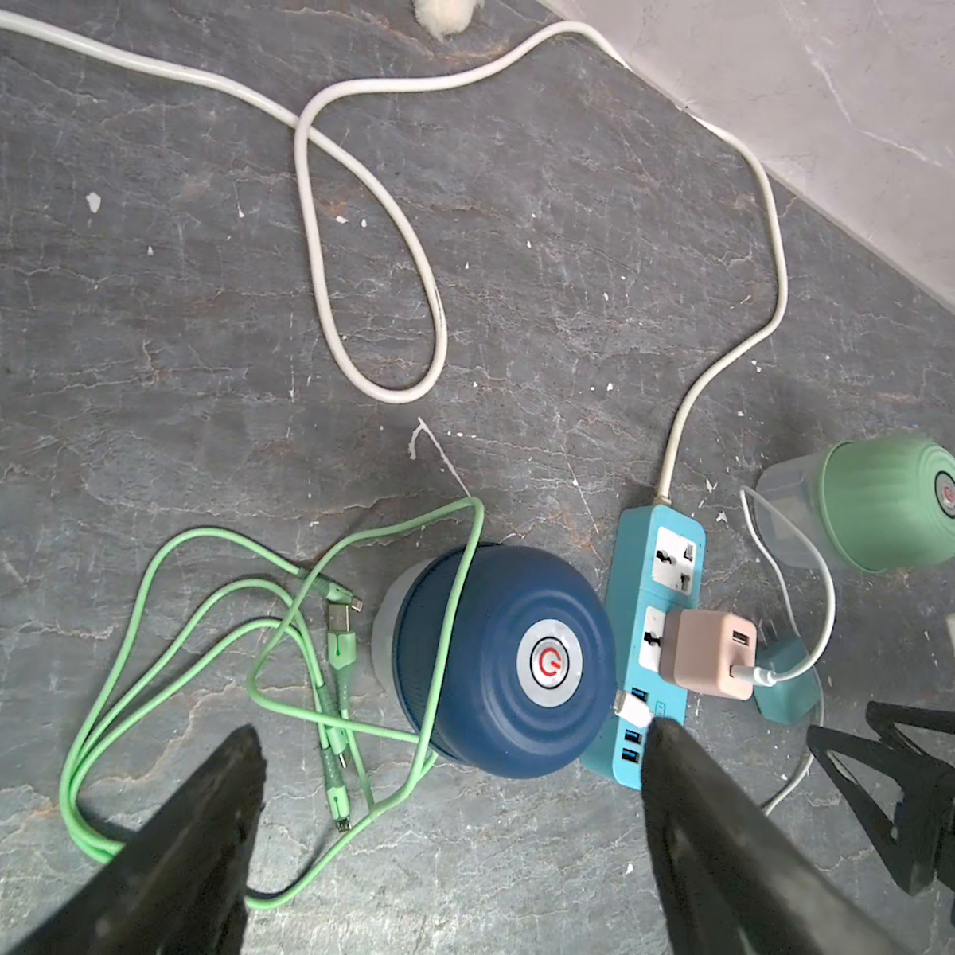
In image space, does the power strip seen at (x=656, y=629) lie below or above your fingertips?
above
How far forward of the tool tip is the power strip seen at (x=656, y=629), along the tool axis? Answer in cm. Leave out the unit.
18.7
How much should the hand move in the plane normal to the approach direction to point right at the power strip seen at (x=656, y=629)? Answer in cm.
right 12.5, down 15.1
